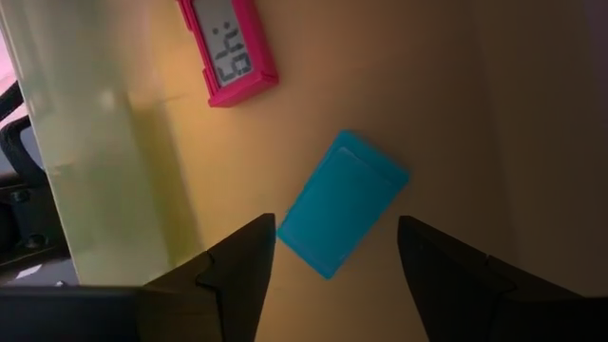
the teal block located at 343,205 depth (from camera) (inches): 5.3
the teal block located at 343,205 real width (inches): 1.4
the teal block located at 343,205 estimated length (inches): 2.4
